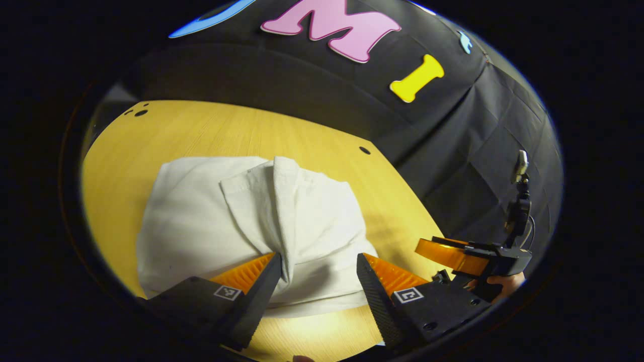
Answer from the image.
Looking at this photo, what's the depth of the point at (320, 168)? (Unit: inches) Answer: Approx. 15.5 inches
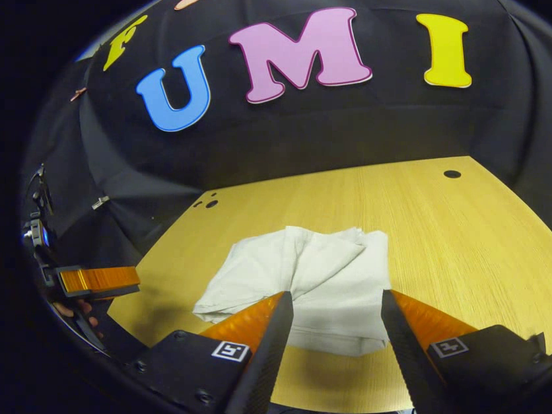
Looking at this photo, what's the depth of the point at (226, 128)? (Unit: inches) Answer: Approx. 25.8 inches
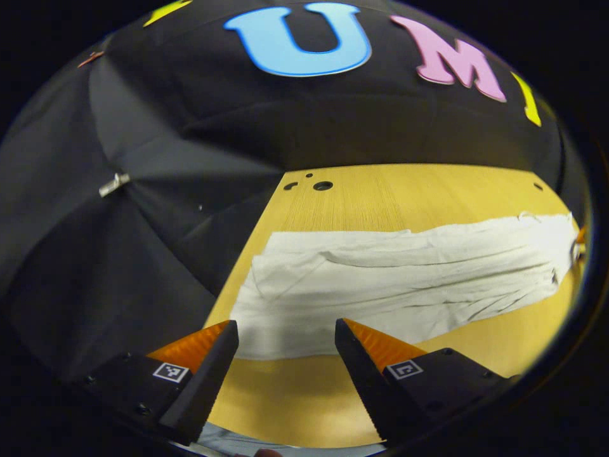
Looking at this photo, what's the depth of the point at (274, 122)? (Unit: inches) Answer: Approx. 18.6 inches
